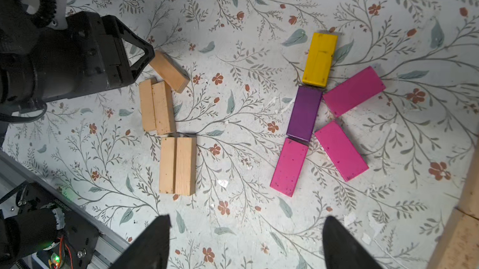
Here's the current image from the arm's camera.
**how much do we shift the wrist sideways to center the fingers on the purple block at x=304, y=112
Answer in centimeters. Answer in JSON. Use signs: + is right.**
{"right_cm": 6.7}

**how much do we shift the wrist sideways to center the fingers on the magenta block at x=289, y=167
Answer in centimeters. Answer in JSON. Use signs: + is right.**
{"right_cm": 4.9}

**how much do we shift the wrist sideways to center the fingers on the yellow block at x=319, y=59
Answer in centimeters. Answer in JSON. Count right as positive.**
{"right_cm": 8.5}

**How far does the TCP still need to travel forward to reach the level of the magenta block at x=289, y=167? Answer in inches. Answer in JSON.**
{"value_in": 5.4}

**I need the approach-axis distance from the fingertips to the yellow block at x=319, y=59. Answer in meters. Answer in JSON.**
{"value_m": 0.196}

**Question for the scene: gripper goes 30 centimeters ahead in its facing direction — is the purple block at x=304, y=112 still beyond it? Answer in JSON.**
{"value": false}

